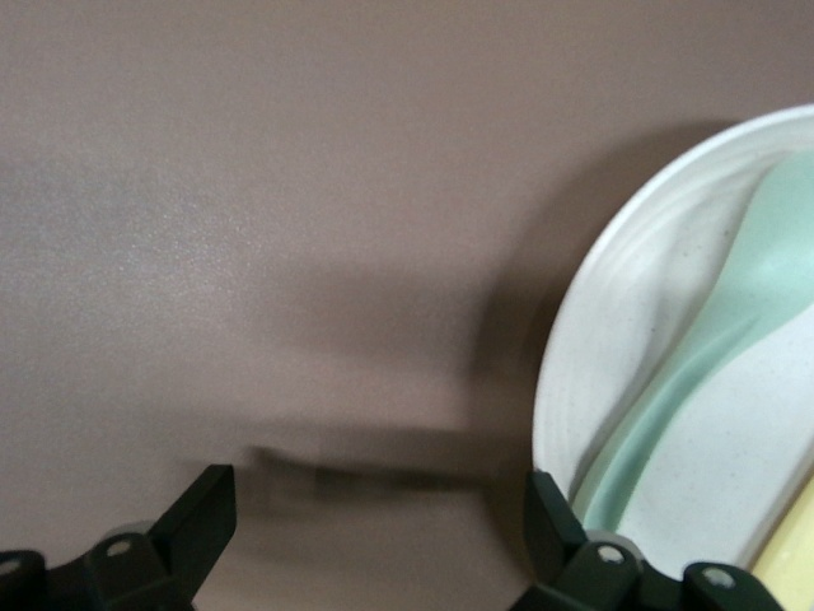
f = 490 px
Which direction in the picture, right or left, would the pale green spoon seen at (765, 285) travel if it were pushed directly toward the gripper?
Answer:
Left.
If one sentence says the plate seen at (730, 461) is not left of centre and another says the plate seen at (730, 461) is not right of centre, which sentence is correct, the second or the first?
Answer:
The first.
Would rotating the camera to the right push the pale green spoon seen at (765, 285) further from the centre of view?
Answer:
No.
